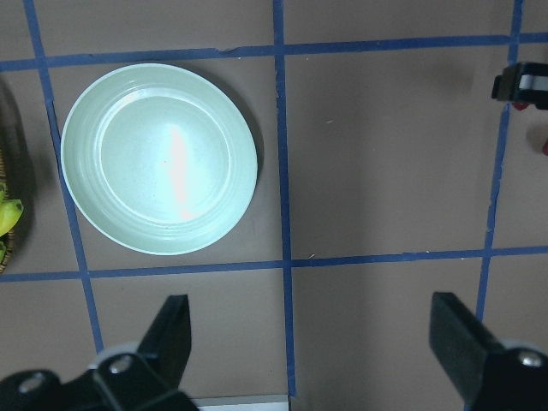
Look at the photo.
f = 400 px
Input: In terms of distance from the camera, by what margin does the surface at (198, 349) exceed the surface at (276, 44)? Reply in plain English.
Output: The surface at (198, 349) sits 0.106 m further back.
Input: Tell me how far into the scene the surface at (57, 202) sits, measured from the camera. Reply in plain English.
Output: Depth: 0.441 m.
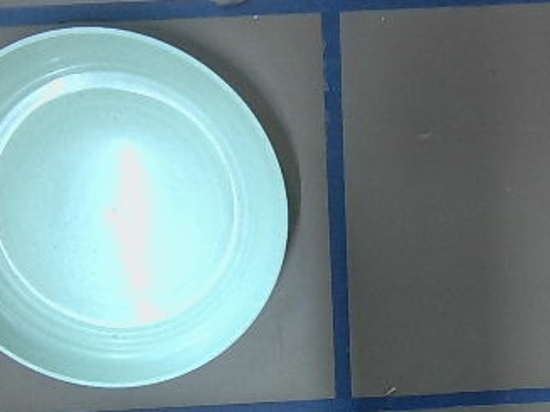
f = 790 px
Input: Tell me how far into the scene the surface at (78, 352) sits, measured from the camera. Reply in plain English.
Output: Depth: 0.457 m.
